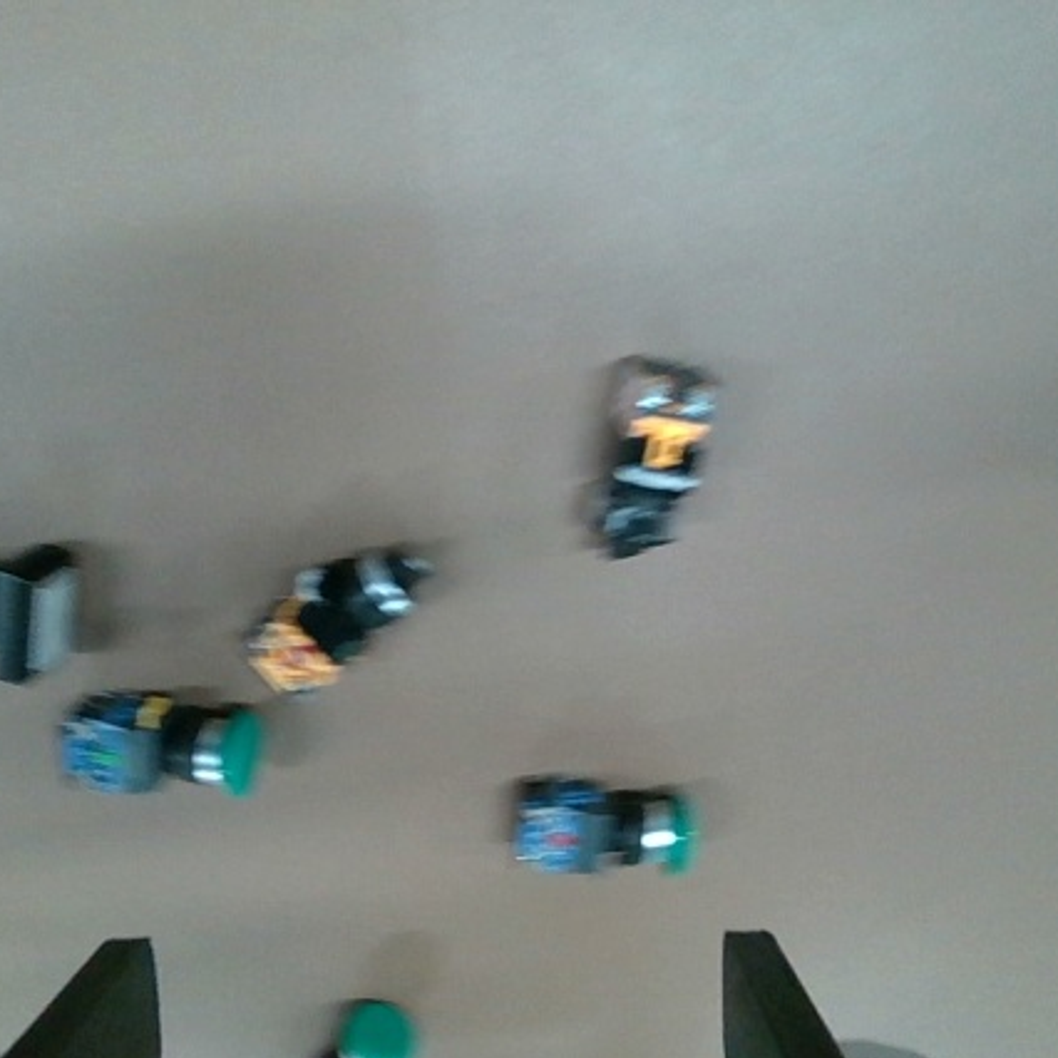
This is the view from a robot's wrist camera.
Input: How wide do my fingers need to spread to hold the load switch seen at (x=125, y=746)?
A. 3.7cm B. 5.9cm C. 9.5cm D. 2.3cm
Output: A
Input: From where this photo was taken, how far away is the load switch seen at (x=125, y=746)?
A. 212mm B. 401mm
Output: B
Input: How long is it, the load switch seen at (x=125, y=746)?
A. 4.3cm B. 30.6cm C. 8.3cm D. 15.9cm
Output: C
